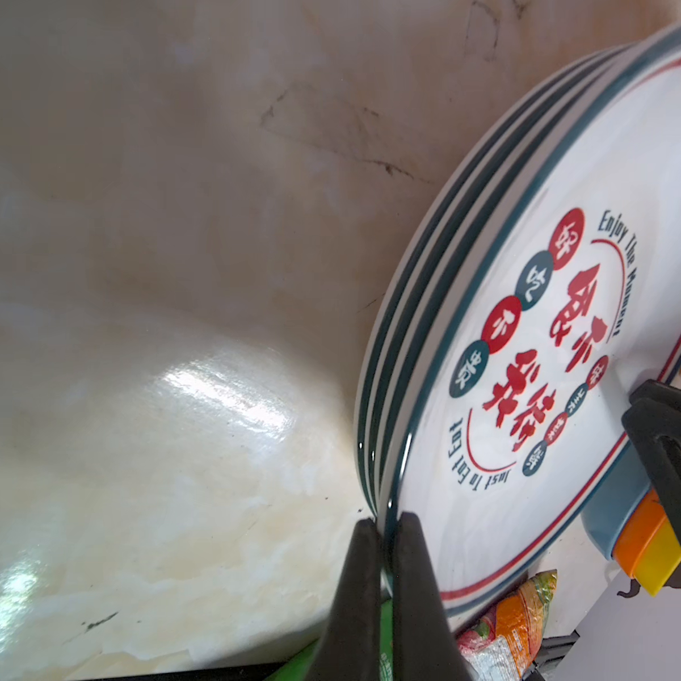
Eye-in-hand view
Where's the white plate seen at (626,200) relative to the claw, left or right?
Right
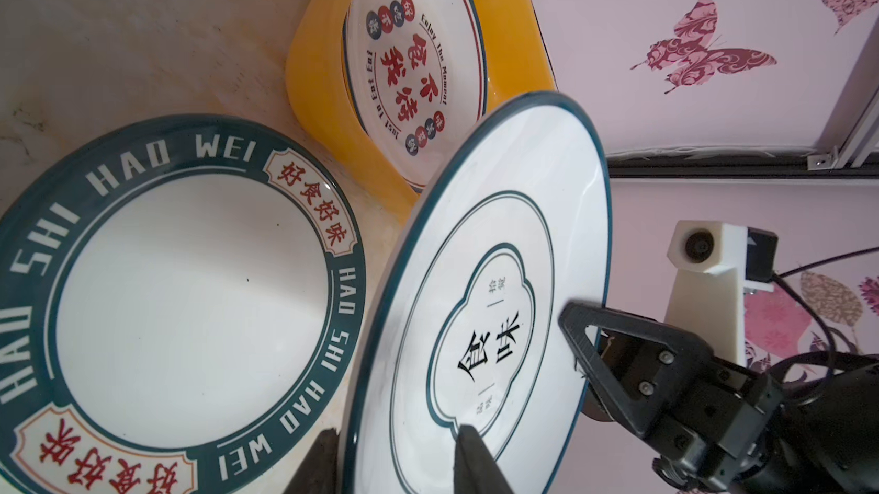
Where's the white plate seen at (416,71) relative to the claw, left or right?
Right
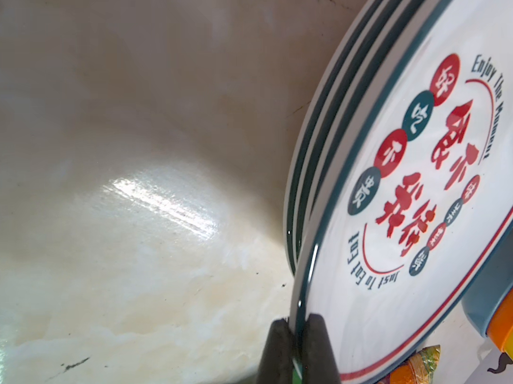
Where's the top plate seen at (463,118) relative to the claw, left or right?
Right
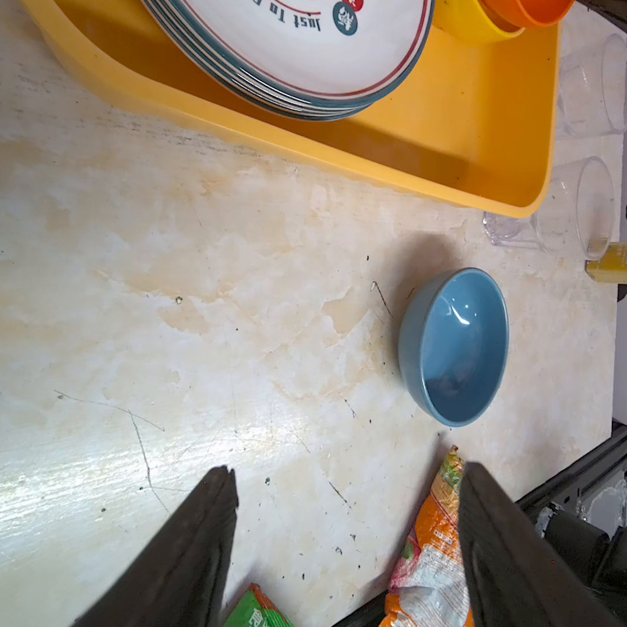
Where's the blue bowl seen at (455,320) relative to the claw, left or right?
Right
